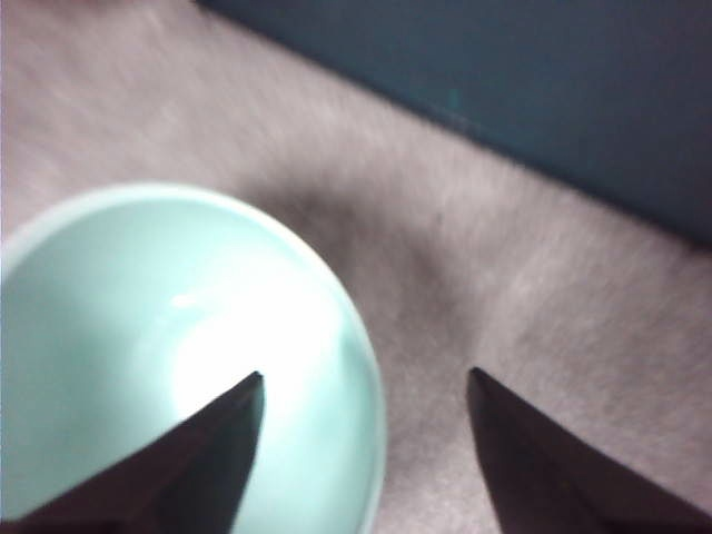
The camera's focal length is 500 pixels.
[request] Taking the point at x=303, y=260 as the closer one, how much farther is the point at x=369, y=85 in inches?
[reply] 1.2 inches
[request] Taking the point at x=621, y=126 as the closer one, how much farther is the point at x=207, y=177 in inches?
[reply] 1.0 inches
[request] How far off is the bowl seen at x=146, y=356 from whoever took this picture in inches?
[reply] 6.9 inches
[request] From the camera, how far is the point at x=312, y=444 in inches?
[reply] 6.4 inches
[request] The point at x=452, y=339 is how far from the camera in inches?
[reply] 6.6 inches
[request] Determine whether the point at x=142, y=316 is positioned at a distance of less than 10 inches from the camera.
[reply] yes
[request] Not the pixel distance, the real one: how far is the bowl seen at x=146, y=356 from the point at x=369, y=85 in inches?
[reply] 4.8 inches
